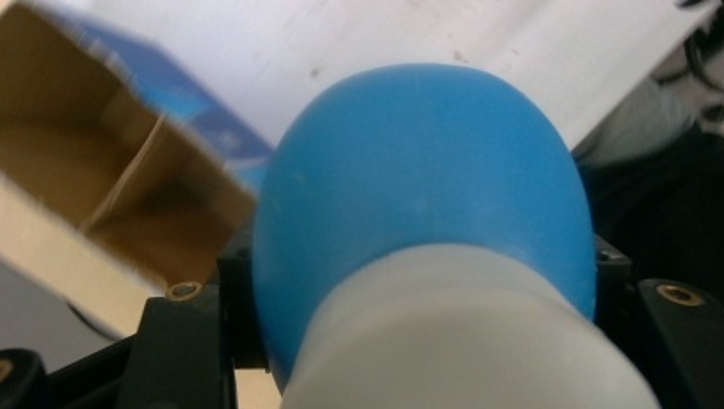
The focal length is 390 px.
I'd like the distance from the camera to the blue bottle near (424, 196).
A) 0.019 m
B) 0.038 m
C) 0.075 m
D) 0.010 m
C) 0.075 m
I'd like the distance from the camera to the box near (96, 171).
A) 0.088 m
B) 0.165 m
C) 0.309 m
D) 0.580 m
C) 0.309 m
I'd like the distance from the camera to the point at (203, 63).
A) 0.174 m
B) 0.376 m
B) 0.376 m
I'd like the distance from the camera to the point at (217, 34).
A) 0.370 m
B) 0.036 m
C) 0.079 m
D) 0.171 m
A) 0.370 m
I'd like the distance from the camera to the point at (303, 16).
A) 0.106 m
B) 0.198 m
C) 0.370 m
C) 0.370 m
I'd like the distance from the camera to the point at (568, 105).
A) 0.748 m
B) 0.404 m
B) 0.404 m
